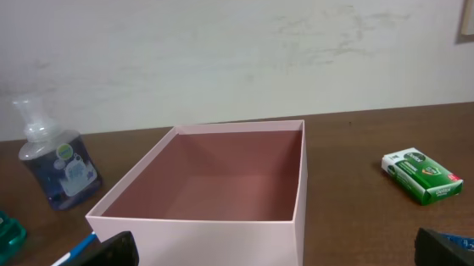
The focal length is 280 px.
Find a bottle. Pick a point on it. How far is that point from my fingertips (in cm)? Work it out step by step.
Where the fingertips would meet: pixel (268, 246), depth ≈ 9.5 cm
Bottle: pixel (53, 155), depth ≈ 39.2 cm
Forward = object depth - fingertip depth = 39.2 - 9.5 = 29.7 cm
Right of the fingertips ≈ -30.9 cm
Down from the fingertips ≈ -2.1 cm
Distance = √(forward² + right² + down²) = √(29.7² + (-30.9)² + (-2.1)²) = 42.9 cm
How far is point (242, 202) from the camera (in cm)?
38.7
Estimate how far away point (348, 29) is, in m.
0.54
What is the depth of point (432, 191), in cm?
32.7
